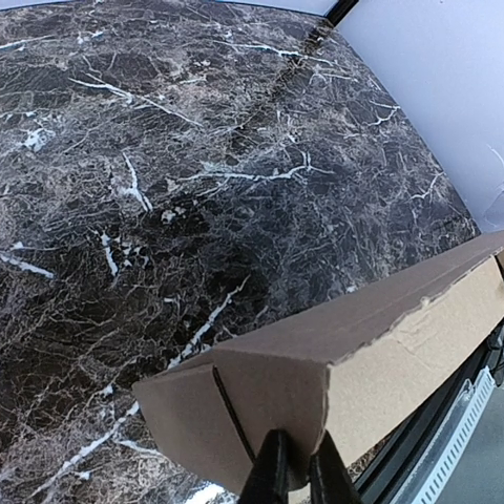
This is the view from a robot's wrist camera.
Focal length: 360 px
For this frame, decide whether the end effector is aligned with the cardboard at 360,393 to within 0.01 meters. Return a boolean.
False

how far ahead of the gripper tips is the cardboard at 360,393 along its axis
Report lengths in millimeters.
That'd be 45 millimeters.

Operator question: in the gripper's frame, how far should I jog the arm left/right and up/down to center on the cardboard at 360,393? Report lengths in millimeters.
Go 25 millimeters to the right and 25 millimeters down.

